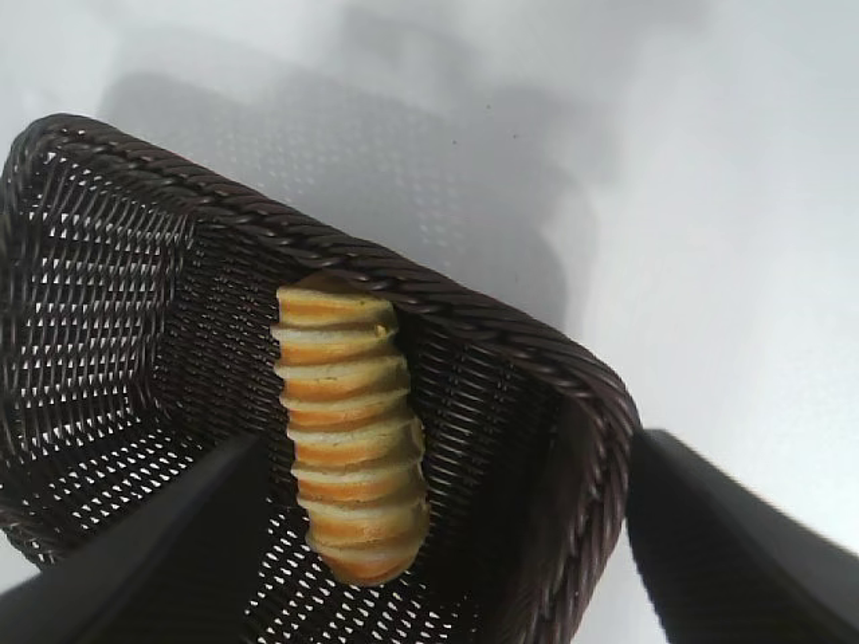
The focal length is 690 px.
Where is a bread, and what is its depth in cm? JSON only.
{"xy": [356, 432], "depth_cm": 28.9}
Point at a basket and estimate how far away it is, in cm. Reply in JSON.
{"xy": [144, 264], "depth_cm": 35.7}
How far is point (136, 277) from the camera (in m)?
0.35
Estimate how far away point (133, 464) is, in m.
0.35
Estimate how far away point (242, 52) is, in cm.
36.7
